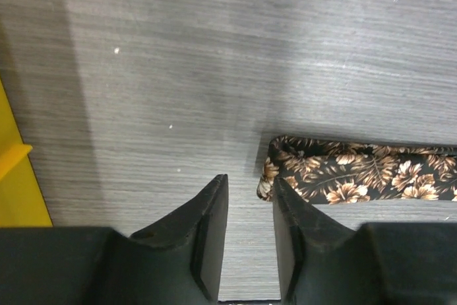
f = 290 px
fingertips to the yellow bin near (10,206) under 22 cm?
Yes

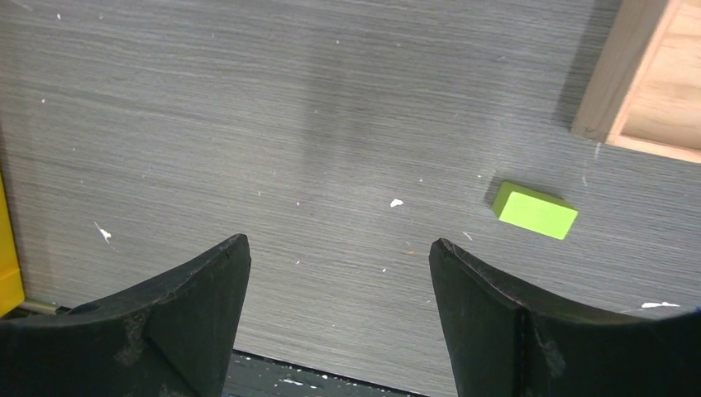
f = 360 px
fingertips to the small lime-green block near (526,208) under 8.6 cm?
No

